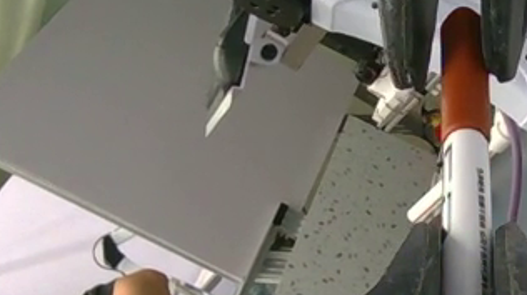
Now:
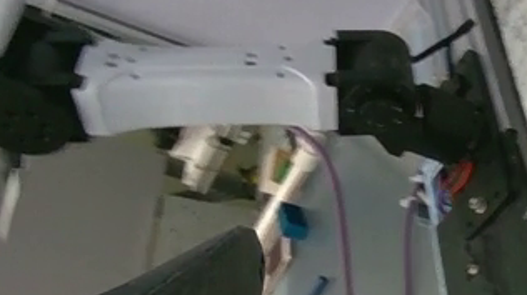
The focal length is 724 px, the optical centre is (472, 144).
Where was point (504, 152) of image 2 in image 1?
out of view
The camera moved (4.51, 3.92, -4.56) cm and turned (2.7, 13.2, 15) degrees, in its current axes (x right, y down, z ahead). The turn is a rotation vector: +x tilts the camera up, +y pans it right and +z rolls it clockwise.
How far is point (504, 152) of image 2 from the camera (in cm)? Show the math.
In image 1: out of view, so can't triangulate
Estimated depth ≈ 61.6 cm
